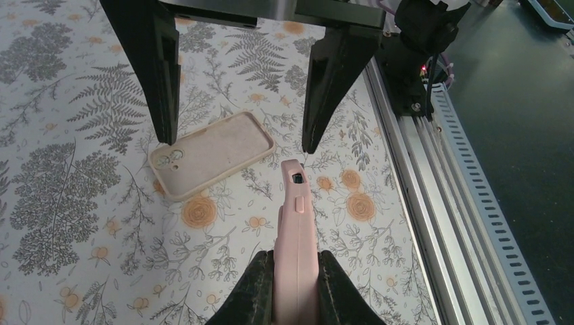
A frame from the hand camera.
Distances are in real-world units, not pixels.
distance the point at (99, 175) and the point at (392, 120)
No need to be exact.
About 42 centimetres apart.
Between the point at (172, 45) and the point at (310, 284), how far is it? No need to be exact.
It comes to 15 centimetres.
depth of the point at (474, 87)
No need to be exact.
It's 55 centimetres away.
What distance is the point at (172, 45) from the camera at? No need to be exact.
Estimated at 16 centimetres.
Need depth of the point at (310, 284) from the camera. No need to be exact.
Roughly 7 centimetres from the viewpoint.
